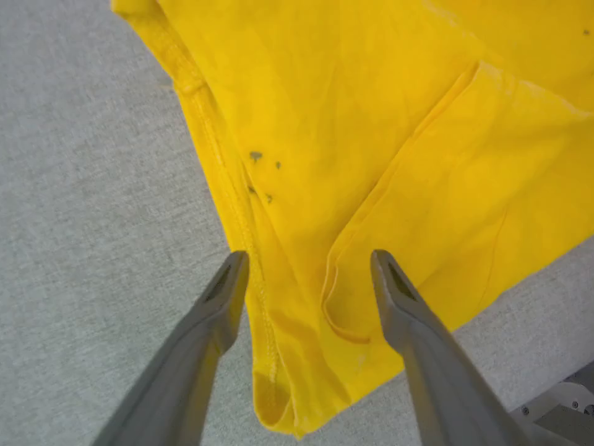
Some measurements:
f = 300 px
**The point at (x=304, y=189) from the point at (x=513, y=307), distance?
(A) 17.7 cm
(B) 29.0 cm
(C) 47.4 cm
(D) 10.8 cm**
D

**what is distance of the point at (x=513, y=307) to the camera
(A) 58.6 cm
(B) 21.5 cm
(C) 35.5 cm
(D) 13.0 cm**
D

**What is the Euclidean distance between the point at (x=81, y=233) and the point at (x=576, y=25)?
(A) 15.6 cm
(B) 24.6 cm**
B

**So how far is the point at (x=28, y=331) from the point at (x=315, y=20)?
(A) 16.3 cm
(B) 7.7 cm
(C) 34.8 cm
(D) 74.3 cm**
A

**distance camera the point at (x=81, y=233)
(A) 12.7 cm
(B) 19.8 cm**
A

